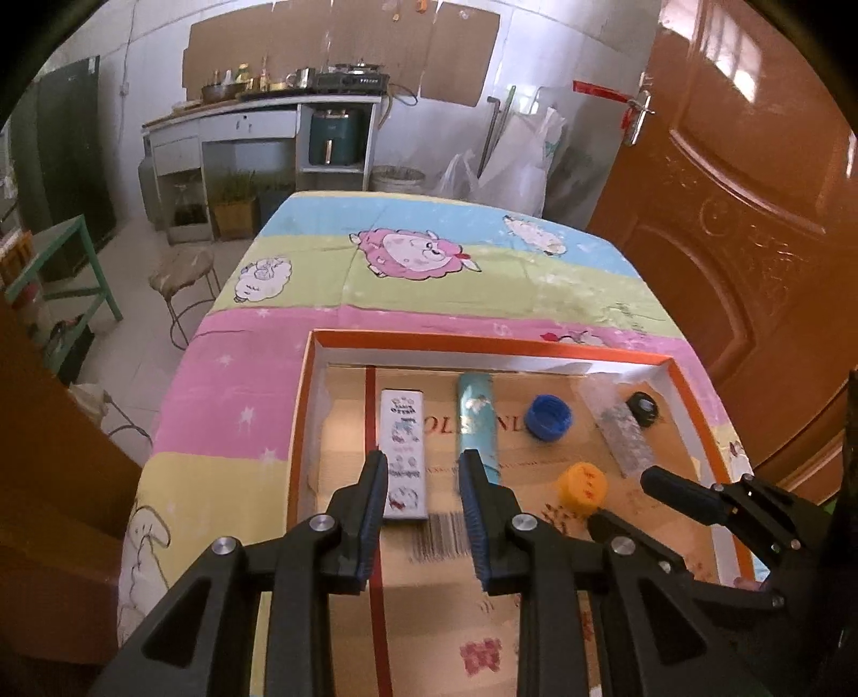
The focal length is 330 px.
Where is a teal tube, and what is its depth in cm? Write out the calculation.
Location: (476, 416)
Edges: (458, 429), (497, 427)
Apparent span = √((497 − 458)² + (429 − 427)²) = 39 px
Physical span ≈ 2.2 cm
Distance from the camera = focal length × physical span ÷ apparent span = 330 × 2.2 ÷ 39 = 18.6 cm
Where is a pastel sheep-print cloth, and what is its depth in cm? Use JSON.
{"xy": [429, 268], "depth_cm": 30.7}
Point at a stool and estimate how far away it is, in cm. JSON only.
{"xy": [183, 268], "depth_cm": 82.9}
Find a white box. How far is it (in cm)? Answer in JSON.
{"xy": [405, 456], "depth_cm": 16.6}
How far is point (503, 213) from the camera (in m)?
0.444
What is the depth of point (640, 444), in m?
0.182
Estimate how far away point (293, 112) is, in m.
0.958
